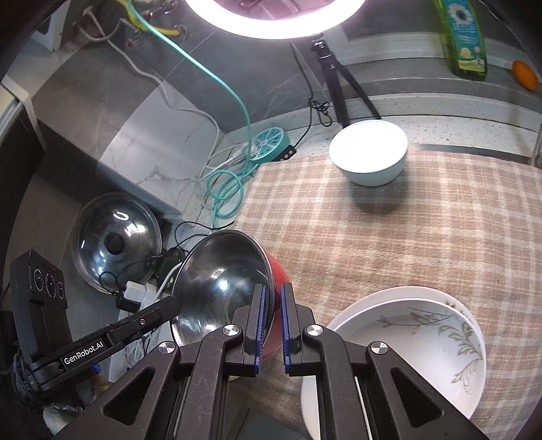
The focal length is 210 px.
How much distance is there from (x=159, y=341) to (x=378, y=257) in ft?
1.785

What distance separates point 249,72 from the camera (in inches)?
14.38

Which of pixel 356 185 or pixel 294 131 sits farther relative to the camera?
pixel 294 131

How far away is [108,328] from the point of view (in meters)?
0.094

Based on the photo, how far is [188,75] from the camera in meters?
0.395

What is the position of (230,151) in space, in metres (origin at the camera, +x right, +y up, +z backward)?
(-0.134, 0.269, -0.620)

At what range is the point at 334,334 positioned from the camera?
76mm

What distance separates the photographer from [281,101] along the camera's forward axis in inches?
16.89

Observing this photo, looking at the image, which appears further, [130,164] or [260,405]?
[130,164]

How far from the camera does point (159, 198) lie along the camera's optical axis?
47.6 centimetres

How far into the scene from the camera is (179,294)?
170mm

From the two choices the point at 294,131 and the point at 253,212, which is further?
the point at 294,131

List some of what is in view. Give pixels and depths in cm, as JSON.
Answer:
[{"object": "white bowl", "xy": [369, 152], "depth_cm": 22.9}]

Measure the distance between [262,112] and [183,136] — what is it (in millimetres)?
226

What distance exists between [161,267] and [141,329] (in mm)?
481

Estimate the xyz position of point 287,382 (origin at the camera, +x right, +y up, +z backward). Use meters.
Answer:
(0.020, -0.192, -0.222)

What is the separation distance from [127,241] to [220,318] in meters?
0.515

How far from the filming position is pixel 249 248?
0.560ft
